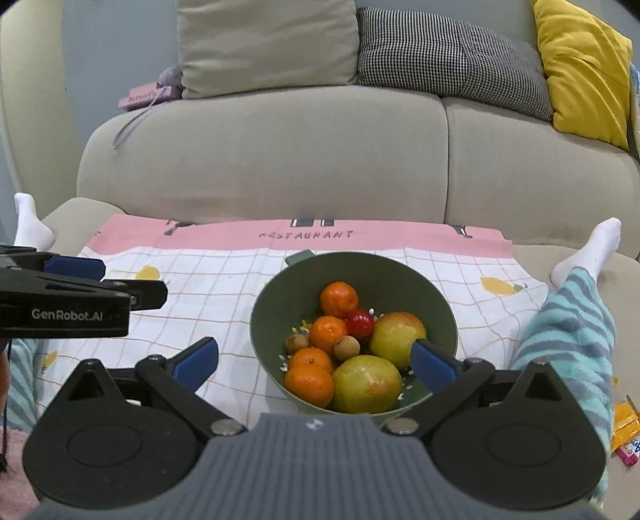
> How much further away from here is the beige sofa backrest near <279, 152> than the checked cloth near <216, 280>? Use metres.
0.128
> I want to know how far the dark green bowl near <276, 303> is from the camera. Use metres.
0.314
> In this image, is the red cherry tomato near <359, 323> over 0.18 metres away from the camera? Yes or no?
Yes
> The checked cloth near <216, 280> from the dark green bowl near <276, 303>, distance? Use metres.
0.163
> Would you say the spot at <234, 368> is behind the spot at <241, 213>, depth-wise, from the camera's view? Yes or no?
No
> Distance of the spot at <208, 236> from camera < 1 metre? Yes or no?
Yes
